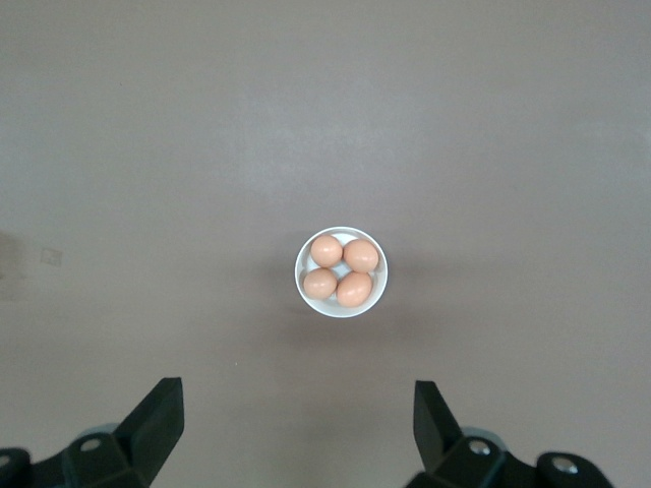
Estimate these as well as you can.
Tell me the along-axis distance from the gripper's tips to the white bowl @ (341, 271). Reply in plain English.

Roughly 14.5in ahead of the tips.

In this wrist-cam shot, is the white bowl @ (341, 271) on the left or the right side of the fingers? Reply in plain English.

The answer is right.

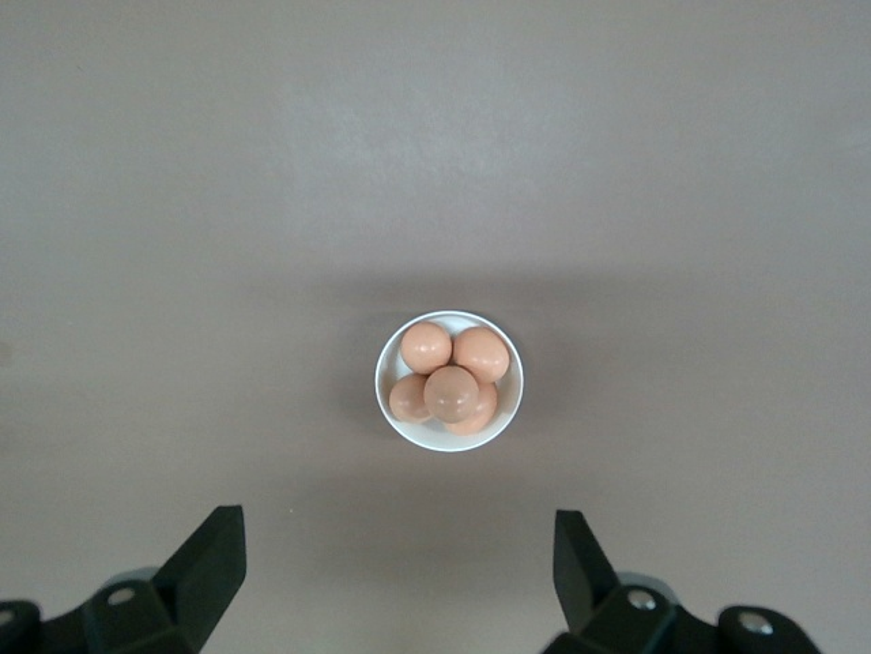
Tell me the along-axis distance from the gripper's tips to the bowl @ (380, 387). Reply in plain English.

Roughly 10.4in ahead of the tips.

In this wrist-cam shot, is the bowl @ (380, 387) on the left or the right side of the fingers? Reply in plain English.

The answer is left.

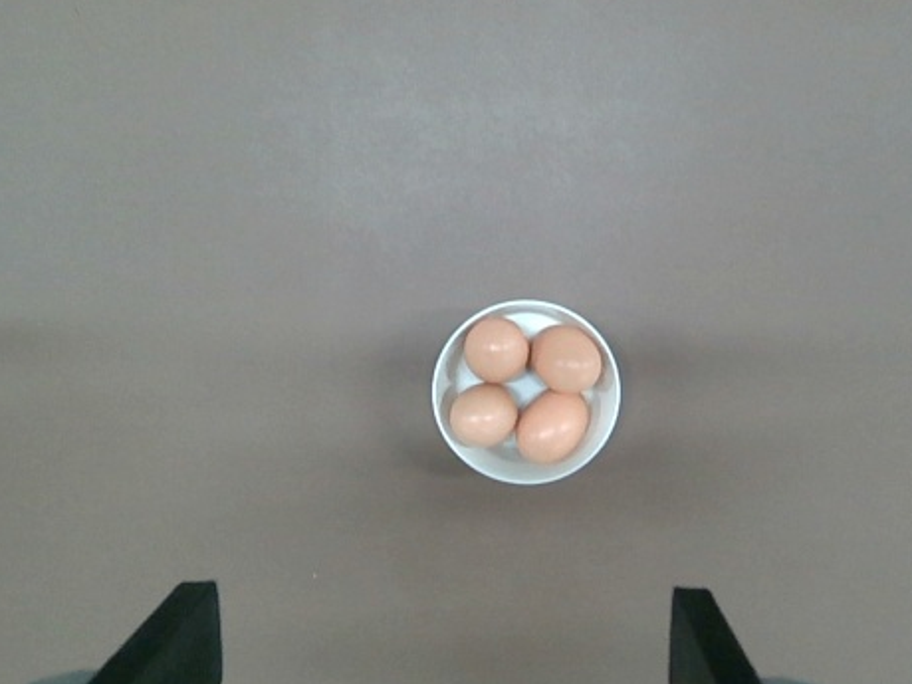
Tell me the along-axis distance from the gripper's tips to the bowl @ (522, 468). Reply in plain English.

Roughly 12.9in ahead of the tips.

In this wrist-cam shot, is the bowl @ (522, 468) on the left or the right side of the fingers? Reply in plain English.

The answer is right.

